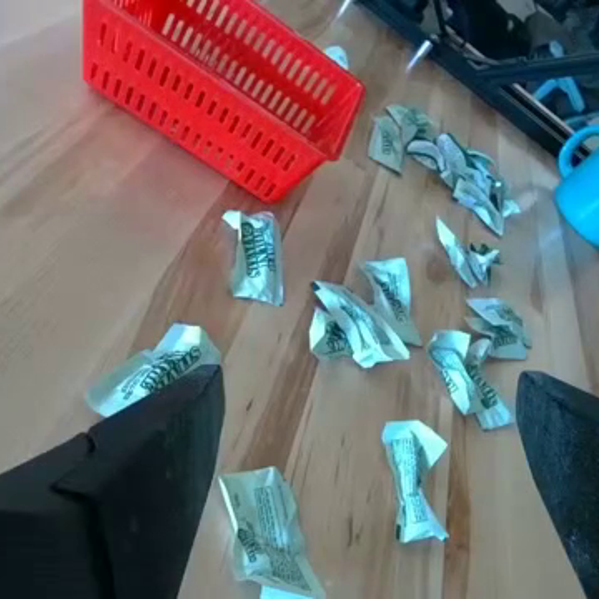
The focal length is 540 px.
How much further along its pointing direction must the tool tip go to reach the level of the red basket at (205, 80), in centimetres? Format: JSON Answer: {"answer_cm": 20.0}
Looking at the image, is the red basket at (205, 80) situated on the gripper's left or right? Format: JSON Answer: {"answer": "left"}
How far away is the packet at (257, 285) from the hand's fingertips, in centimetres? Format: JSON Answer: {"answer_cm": 18.2}
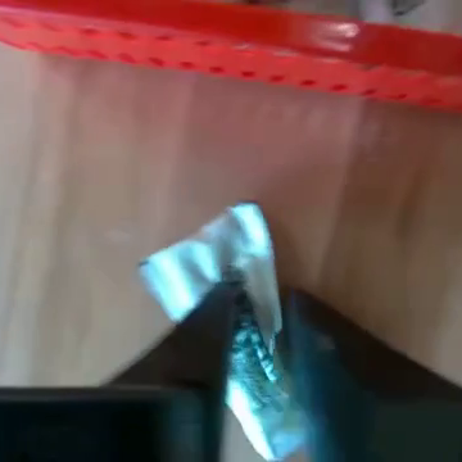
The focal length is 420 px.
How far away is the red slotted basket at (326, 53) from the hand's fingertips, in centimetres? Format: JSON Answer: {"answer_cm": 6.9}
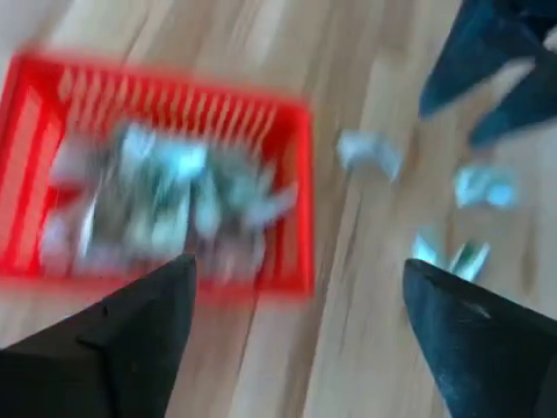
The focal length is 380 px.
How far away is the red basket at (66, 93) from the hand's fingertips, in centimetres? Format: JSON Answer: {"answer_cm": 16.8}
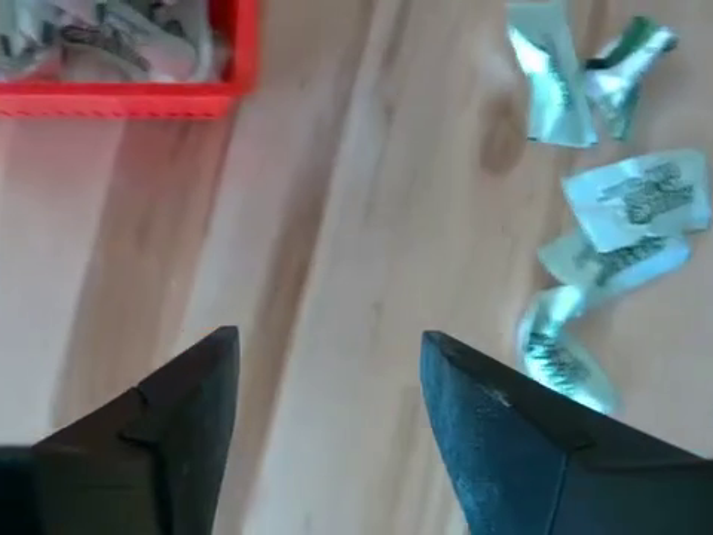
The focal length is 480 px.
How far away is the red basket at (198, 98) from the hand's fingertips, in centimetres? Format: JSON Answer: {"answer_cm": 10.5}
